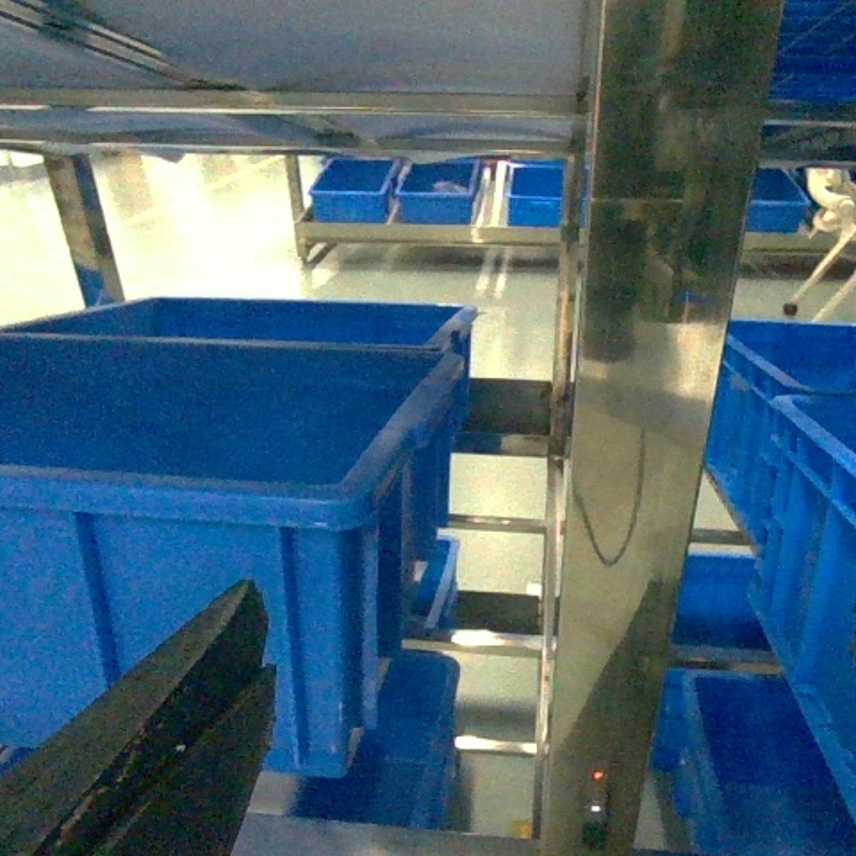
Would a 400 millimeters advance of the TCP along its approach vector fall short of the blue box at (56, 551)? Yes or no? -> no
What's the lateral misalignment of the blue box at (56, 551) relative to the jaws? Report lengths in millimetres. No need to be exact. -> 223 millimeters left
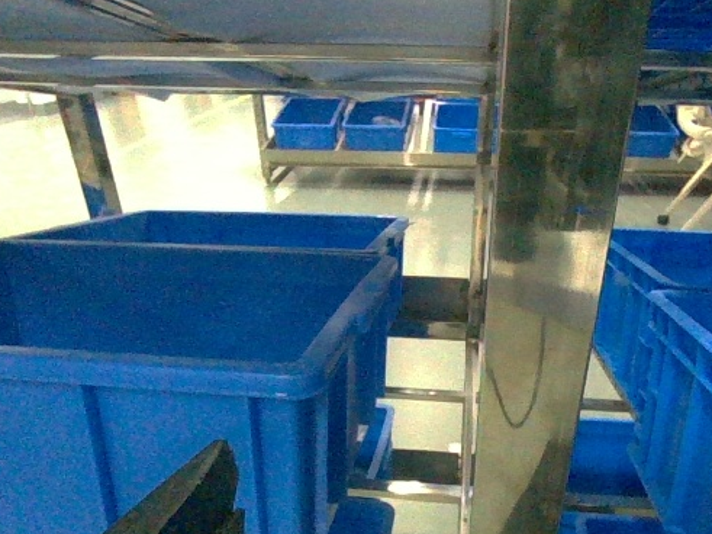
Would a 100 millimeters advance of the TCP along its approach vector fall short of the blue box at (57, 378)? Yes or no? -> yes
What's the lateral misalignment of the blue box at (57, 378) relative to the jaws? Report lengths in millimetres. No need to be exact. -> 219 millimeters left
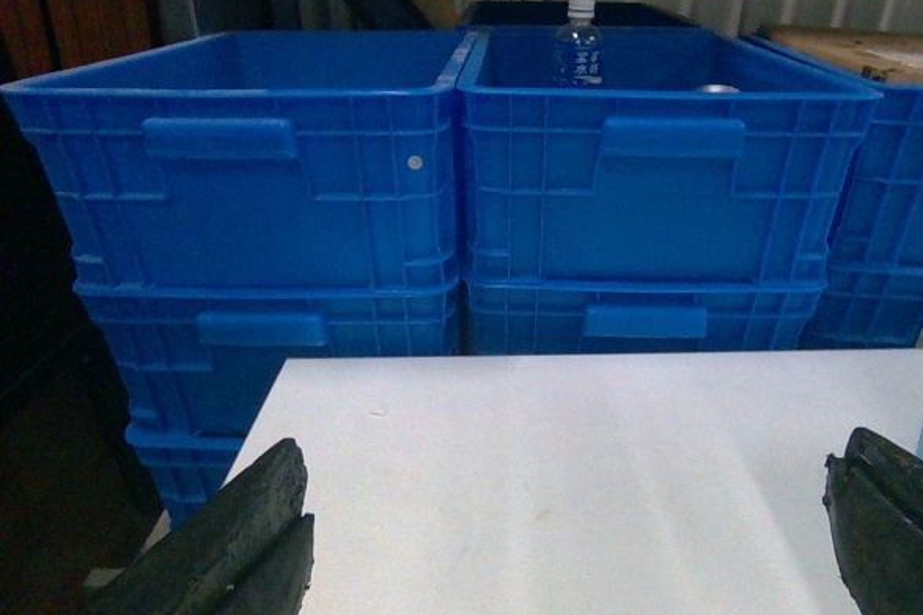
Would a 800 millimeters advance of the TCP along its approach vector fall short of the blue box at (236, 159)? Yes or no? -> no
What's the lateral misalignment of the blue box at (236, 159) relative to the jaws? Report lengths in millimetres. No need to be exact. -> 206 millimeters left
